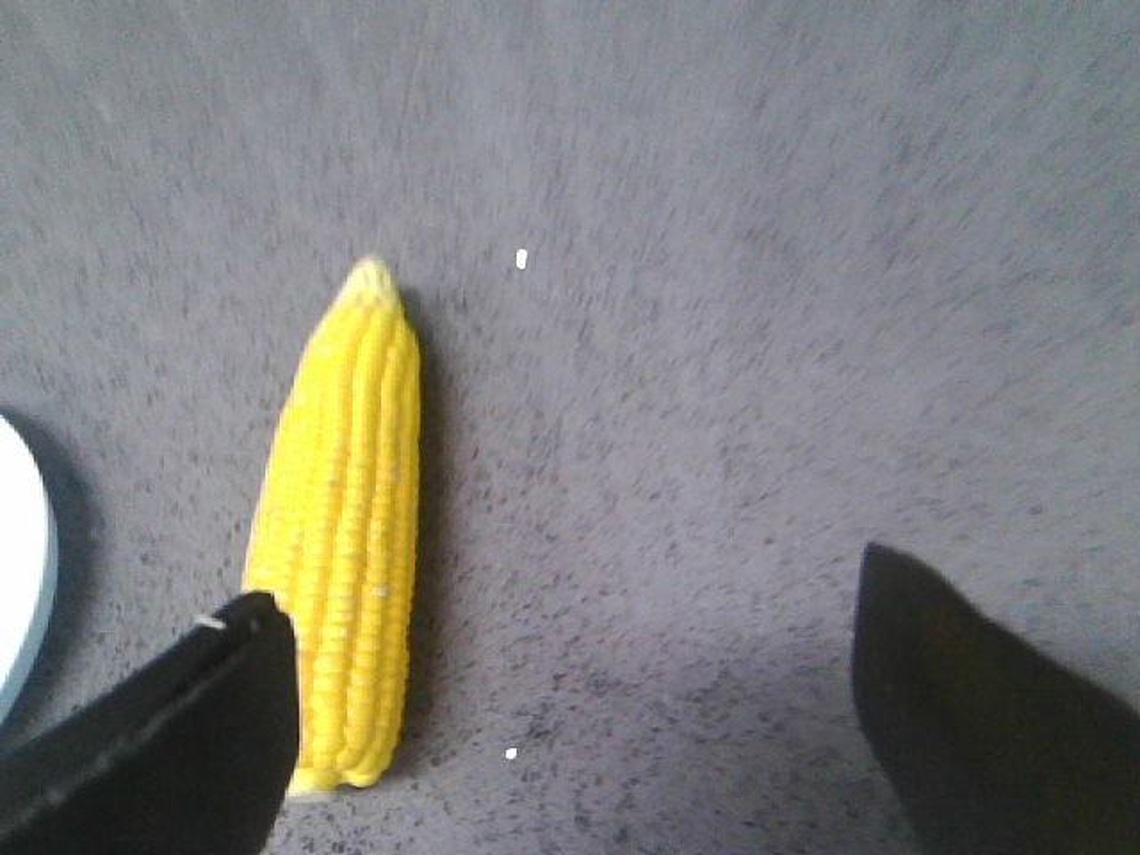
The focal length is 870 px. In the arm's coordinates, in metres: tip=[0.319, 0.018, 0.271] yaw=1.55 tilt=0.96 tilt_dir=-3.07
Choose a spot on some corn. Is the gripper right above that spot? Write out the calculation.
Corn: pixel (342, 517)
Spot straight below the gripper: (662, 836)
Gap right in the picture ≈ -0.084 m
Gap up in the picture ≈ 0.078 m
Picture right, in the arm's axes = (cos(yaw), sin(yaw)) = (cos(1.55), sin(1.55)) = (0.021, 1.000)
Picture up, in the arm's axes = (-sin(yaw), cos(yaw)) = (-1.000, 0.021)
Move = gap right × picture right + gap up × picture up = -0.084 × (0.021, 1.000) + 0.078 × (-1.000, 0.021) = (-0.080, -0.082) m
Goal = tip + move = (0.319, 0.018) + (-0.080, -0.082) = (0.239, -0.064) m
Length of the move = √((-0.080)² + (-0.082)²) = 0.115 m
Lined up (within 0.02 m)? 0.115 ≥ 0.02, so no
